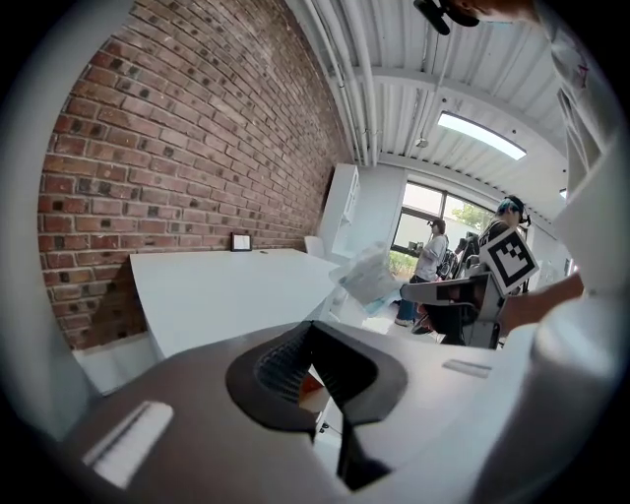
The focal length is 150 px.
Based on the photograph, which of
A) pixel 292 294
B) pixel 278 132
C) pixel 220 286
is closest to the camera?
pixel 220 286

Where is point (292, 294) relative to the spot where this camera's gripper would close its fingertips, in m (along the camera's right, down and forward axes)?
(-0.080, 0.106, 0.423)

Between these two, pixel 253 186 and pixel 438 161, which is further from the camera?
pixel 438 161

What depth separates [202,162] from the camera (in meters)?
0.51

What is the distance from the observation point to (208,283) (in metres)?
0.42

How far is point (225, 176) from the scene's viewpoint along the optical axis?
64.3cm

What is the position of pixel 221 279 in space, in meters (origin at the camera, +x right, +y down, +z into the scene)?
(-0.320, 0.097, 0.476)

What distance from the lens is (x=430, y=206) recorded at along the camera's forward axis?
277.8cm

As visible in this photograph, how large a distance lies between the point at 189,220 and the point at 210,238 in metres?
0.15

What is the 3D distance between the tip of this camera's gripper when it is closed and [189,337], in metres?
0.29

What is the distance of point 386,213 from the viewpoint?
2.80 meters

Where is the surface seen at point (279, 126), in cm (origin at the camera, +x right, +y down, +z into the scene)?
(-22.3, -83.7, 81.1)

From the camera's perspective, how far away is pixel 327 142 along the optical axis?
1.49 metres

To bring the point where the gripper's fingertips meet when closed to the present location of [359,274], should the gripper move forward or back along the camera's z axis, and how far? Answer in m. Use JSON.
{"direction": "forward", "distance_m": 0.110}

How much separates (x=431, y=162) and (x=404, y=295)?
368.2 cm

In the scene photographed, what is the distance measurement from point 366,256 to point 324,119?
69.10 inches

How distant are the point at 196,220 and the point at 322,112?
5.046ft

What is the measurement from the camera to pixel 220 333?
0.26m

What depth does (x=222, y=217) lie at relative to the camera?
712mm

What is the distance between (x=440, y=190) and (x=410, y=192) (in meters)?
0.75

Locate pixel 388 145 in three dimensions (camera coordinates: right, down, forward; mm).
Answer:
(1465, -2062, 2342)

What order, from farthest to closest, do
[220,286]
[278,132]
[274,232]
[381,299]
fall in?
[274,232], [278,132], [220,286], [381,299]

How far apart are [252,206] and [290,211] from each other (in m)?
0.47

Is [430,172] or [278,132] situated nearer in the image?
[278,132]

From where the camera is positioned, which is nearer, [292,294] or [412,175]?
[292,294]

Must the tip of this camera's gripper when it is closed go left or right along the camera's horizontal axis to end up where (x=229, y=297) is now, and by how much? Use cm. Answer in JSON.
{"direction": "left", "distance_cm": 24.9}

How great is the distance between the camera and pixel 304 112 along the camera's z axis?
0.97 metres
